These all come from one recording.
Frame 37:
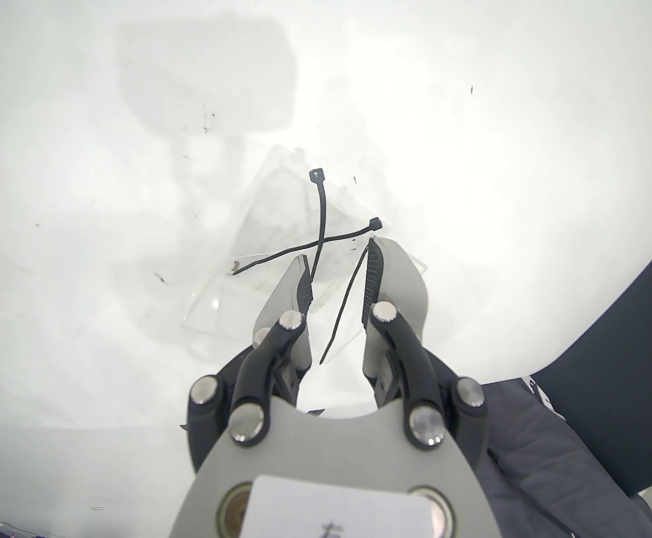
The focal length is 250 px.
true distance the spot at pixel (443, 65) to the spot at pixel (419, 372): 13.7 cm
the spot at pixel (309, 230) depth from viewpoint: 14.9 cm
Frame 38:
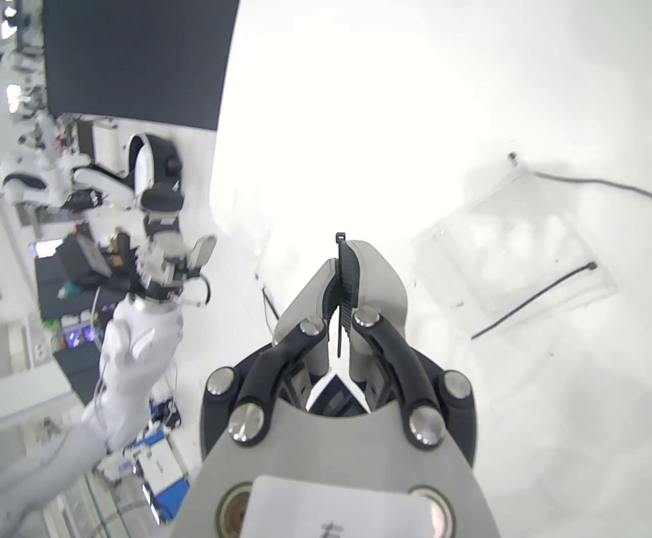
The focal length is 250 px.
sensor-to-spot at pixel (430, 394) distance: 6.4 cm
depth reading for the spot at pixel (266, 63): 32.0 cm
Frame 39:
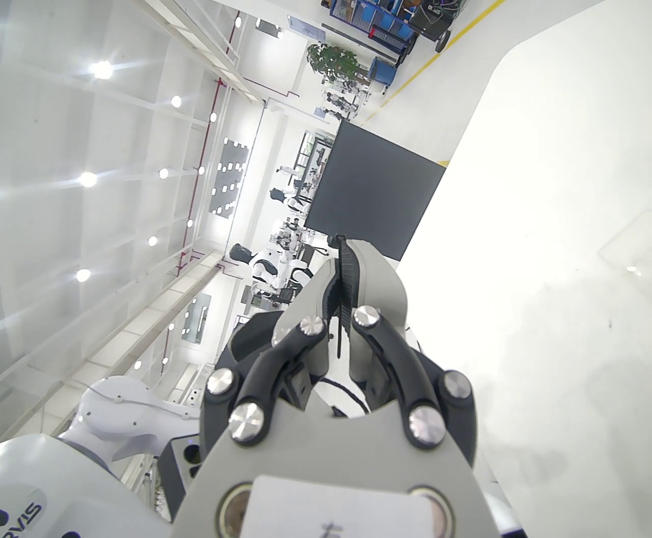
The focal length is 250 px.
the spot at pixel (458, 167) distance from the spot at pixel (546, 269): 31.1 cm
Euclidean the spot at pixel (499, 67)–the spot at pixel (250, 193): 687.5 cm
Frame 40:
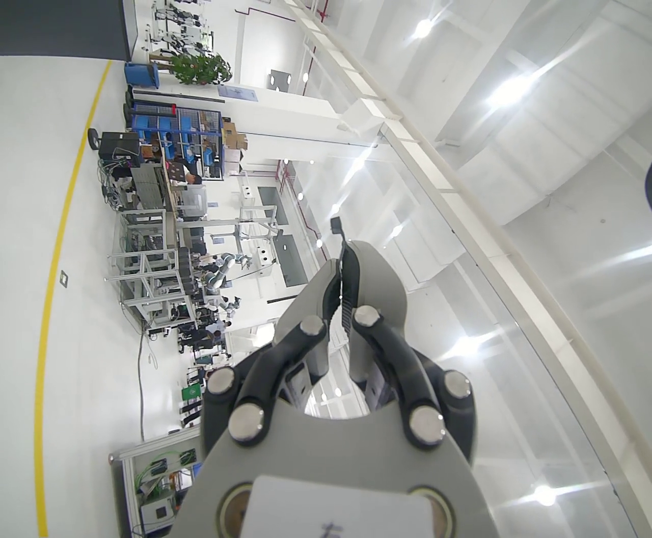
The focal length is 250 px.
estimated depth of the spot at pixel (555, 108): 258.3 cm
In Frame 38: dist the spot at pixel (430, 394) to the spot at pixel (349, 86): 28.6 cm
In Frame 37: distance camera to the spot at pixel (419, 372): 7.0 cm
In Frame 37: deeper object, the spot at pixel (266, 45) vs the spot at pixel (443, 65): the spot at pixel (443, 65)
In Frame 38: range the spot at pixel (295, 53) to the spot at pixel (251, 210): 22.8 cm
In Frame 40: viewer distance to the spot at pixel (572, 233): 277.9 cm
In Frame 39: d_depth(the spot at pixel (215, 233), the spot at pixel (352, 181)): 527.0 cm
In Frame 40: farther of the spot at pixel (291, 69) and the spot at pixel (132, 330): the spot at pixel (291, 69)
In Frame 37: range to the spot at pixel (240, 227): 13.8 cm
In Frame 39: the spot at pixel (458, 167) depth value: 51.6 cm
